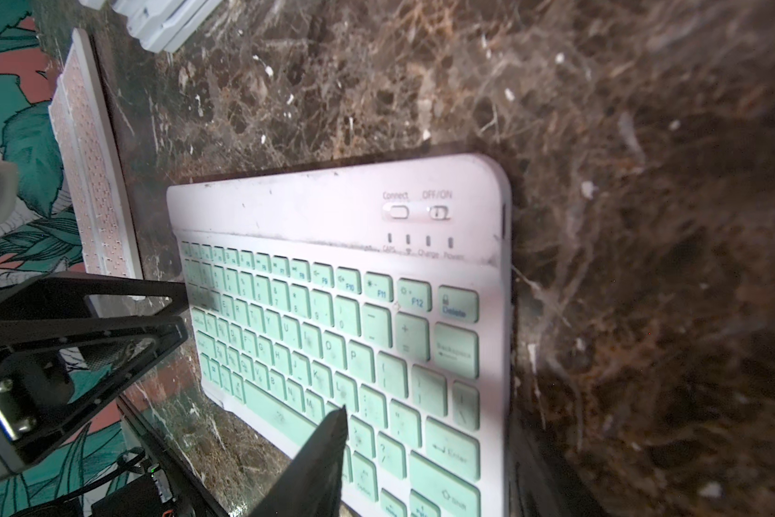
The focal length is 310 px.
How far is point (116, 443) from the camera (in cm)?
55.4
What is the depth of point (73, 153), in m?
0.40
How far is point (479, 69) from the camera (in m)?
0.09
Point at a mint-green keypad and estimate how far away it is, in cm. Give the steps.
Position in the image: (377, 315)
Edge pixels: (375, 306), (377, 345)
Span in pixels = √((377 − 375)² + (345 − 306)²) = 39 px
Real span ≈ 1.4 cm
Depth = focal length × real span ÷ span in pixels = 310 × 1.4 ÷ 39 = 11.1 cm
